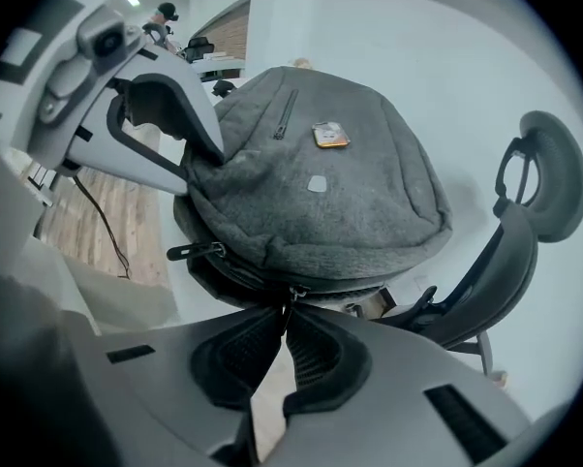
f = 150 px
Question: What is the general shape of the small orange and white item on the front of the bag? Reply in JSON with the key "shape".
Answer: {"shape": "rectangular"}

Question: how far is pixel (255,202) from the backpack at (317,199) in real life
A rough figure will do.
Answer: ~6cm.

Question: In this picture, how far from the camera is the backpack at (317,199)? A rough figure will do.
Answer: ~14cm.

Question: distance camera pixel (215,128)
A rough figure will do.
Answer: ~10cm.

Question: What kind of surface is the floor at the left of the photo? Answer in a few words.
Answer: Light wood-look flooring

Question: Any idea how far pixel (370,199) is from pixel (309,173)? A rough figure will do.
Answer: ~7cm.

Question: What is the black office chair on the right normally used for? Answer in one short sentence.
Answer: It is normally used for sitting on, such as at a desk.

